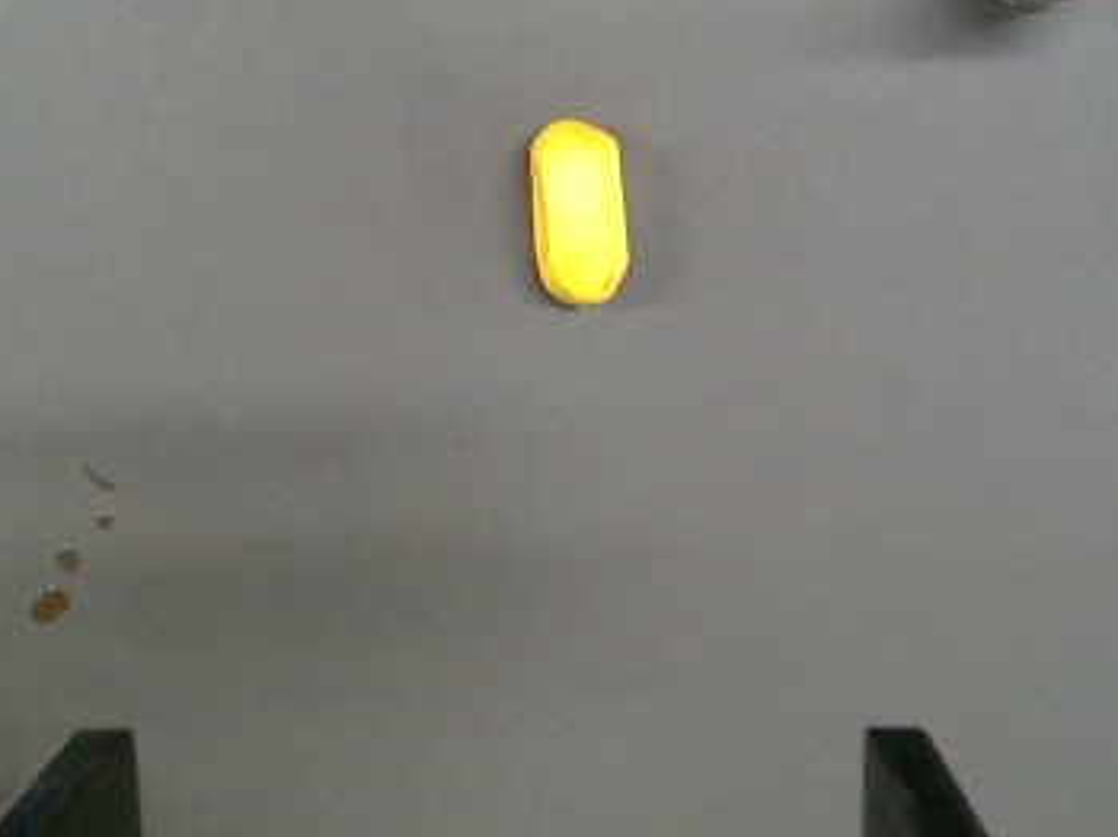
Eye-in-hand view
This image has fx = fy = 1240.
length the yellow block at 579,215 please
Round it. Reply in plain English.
Maybe 0.08 meters.
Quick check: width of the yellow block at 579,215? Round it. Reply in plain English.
That'd be about 0.04 meters.
